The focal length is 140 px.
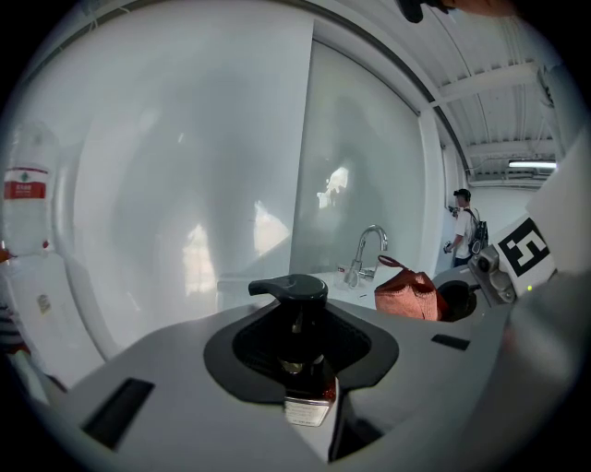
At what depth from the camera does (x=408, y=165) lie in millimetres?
965

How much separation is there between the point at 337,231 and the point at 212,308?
66.8 centimetres

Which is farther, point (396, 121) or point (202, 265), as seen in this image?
point (396, 121)

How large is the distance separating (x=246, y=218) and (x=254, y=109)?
0.395m

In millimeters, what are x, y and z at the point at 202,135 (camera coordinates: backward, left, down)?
(-344, 298, -313)

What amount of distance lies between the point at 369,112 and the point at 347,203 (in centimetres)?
76.1

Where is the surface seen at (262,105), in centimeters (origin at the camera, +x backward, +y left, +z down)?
(-39.1, 11.9, -46.1)

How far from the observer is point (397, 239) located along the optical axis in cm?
96.6

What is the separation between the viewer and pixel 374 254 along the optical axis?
0.845 m

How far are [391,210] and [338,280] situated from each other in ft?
2.402

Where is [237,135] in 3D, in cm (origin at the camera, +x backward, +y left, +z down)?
(-38.2, 19.0, -32.3)

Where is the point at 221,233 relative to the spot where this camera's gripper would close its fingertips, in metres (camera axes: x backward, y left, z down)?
(-0.297, 0.242, -0.052)

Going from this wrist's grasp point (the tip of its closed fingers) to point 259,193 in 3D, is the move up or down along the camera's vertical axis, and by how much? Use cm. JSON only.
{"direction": "up", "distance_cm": 18.3}

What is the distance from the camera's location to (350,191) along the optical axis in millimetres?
744

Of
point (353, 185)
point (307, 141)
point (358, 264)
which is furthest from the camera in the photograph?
point (353, 185)

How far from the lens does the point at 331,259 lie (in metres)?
0.742

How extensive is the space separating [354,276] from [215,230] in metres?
0.530

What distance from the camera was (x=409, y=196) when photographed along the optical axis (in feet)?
3.259

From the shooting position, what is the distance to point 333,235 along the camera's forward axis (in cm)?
73.0

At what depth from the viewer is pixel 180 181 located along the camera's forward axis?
0.343 m

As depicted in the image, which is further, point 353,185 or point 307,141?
point 353,185

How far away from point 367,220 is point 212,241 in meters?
0.829

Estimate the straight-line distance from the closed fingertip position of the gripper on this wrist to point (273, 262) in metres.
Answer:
0.379

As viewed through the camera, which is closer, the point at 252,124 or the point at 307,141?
the point at 252,124

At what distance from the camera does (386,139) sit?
83.5cm

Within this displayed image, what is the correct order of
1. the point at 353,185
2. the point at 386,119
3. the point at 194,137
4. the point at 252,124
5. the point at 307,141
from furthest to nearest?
1. the point at 386,119
2. the point at 353,185
3. the point at 307,141
4. the point at 252,124
5. the point at 194,137

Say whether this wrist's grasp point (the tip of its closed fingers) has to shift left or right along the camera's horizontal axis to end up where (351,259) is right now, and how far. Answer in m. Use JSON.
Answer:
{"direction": "right", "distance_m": 0.322}
